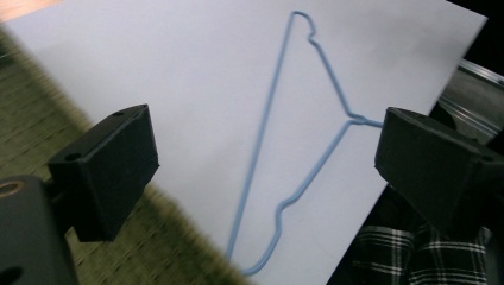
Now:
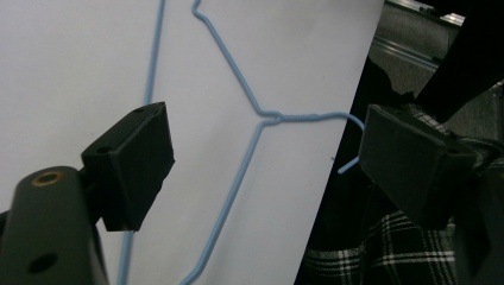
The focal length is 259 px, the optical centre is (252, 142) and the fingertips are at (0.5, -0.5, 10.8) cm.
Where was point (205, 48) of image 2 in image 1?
[314, 64]
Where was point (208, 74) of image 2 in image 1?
[315, 82]
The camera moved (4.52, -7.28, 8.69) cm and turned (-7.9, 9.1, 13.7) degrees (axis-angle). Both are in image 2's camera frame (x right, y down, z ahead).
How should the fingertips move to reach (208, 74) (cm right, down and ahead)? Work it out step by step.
Same point in image 1: (315, 82)
Lens distortion: small
Without the rotation = (315, 82) rotated by (7.9, -9.1, -13.7) degrees = (254, 36)
Shift in x = 254 - 208 = 46 px
Pixels from centre = 254 - 252 = 2 px
Depth = (focal length × move right - pixels from centre × move ahead) / shift = (259 × 4.52 - 2 × 8.69) / 46 = (1170.68 - 17.38) / 46 = 1153.3 / 46 = 25.1 cm
Right of the camera = (x - centre x) × depth / focal length = (208 - 252) × 25.1 / 259 = -4.3 cm
Down from the camera = (y - centre y) × depth / focal length = (74 - 142) × 25.1 / 259 = -6.6 cm
From the fingertips = (right, down, depth) - fingertips = (-4.3, -6.6, 25.1) - (0.5, -0.5, 10.8) = (-4.8, -6.1, 14.3) cm
If I closed now, would that point be between the fingertips? no
